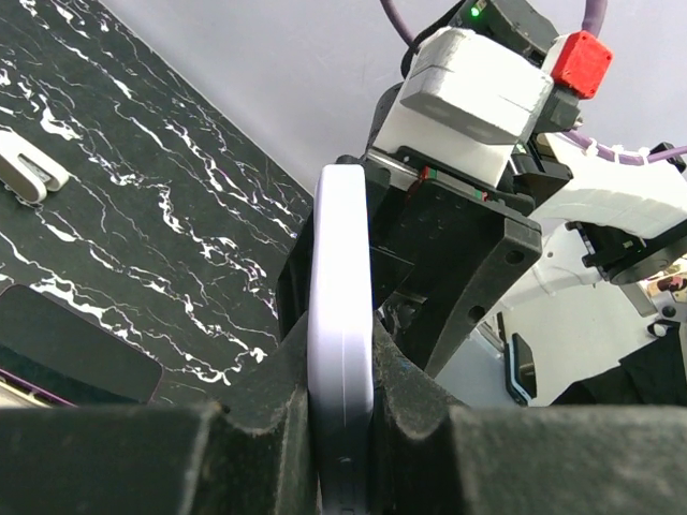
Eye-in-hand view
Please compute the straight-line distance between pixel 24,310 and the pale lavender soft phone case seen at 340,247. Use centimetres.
About 38 cm

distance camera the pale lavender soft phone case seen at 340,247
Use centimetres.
About 10 cm

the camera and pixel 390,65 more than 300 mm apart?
Yes

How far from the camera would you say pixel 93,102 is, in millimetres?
About 539 mm

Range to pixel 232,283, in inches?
About 22 in

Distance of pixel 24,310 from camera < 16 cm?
No

